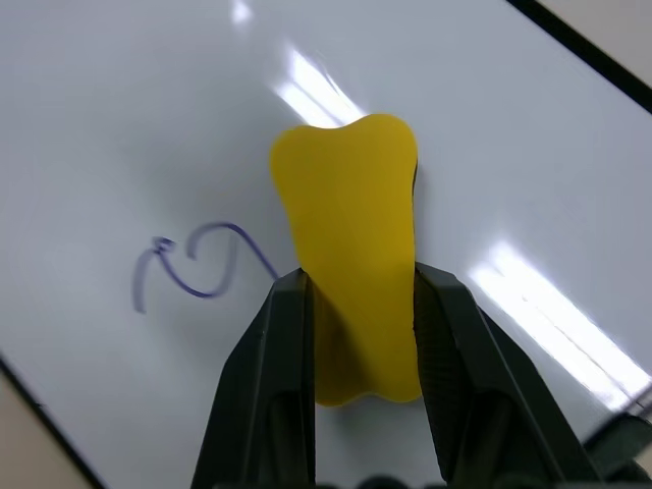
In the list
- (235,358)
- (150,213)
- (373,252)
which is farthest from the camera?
(150,213)

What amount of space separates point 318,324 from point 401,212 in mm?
32

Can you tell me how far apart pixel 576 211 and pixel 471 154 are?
0.107 feet

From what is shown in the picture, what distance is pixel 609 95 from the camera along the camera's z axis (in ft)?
0.36

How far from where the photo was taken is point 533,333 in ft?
0.37

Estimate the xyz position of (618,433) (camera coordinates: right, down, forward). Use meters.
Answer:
(0.080, 0.051, 0.107)

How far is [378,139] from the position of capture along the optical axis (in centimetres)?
9.2

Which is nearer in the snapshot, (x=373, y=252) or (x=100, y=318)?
(x=373, y=252)

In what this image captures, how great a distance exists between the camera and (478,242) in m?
0.11

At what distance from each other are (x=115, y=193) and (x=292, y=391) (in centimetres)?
10.7

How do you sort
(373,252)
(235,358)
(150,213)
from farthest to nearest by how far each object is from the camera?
(150,213), (373,252), (235,358)

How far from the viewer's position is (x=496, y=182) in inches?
4.48

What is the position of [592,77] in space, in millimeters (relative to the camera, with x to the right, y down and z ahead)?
(76, -46, 111)

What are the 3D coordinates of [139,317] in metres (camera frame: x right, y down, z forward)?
(-0.061, 0.025, 0.135)

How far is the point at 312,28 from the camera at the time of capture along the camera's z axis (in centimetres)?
12.4

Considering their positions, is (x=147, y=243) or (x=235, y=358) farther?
(x=147, y=243)

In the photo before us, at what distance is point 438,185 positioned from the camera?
116 millimetres

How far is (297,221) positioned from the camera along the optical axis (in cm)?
9.4

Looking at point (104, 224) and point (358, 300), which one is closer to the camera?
point (358, 300)

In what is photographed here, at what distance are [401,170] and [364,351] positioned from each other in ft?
0.14

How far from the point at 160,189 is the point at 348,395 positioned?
0.291 ft

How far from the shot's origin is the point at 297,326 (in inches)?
2.87
